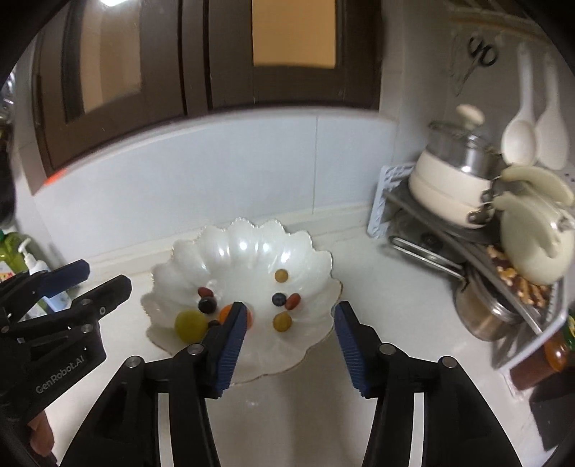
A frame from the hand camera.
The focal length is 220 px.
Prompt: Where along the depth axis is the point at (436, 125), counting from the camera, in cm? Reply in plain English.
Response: From the viewpoint of this photo, the point at (436, 125) is 25.3 cm away.

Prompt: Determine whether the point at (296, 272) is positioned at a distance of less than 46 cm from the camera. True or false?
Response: true

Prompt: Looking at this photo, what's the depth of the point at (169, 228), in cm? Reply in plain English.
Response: The image puts the point at (169, 228) at a depth of 37.3 cm.

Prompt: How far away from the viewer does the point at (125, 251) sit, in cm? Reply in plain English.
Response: Relative to the camera, the point at (125, 251) sits at a depth of 36.1 cm.

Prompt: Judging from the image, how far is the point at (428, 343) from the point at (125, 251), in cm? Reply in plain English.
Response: The point at (428, 343) and the point at (125, 251) sit about 57.7 cm from each other.

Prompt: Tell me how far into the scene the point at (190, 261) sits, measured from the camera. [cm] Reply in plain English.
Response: The depth of the point at (190, 261) is 36.1 cm.

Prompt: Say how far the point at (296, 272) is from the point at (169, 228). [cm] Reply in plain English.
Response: A straight line from the point at (296, 272) to the point at (169, 228) would be 24.9 cm long.

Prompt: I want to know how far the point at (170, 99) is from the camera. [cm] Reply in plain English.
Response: Relative to the camera, the point at (170, 99) sits at a depth of 28.1 cm.

